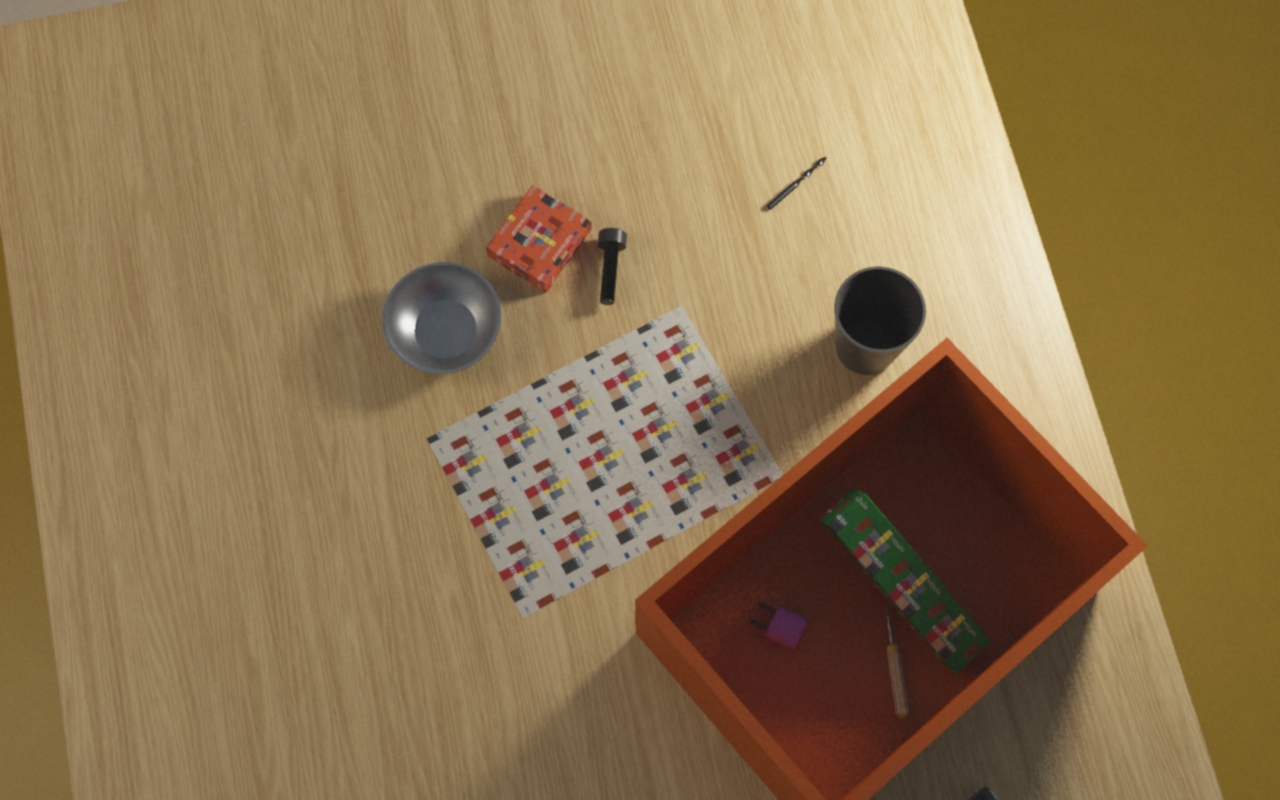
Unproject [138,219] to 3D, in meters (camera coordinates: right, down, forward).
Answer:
(-0.530, -0.191, 1.793)

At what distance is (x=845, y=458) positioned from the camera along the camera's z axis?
64.48 inches

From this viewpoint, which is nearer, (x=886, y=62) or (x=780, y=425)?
(x=780, y=425)

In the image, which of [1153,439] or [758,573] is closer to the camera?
[758,573]

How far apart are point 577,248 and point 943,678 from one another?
0.57 metres

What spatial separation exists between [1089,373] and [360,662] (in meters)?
1.49

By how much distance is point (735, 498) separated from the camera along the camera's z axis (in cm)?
170.0

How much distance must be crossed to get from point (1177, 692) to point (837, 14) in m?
0.80

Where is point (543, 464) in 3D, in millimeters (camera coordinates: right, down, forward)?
(-97, 65, 1711)

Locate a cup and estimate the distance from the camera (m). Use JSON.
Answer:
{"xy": [876, 318], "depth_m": 1.748}

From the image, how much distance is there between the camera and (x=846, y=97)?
6.023 ft

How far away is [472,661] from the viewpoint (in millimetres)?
1651

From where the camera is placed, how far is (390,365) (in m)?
1.74

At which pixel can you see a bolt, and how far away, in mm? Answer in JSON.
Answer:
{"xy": [611, 249], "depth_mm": 1758}

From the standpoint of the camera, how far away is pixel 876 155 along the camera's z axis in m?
1.81

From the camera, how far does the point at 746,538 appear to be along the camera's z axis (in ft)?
5.22

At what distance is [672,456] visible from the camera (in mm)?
1713

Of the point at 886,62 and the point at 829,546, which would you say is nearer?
the point at 829,546

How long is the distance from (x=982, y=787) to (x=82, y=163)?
1129mm
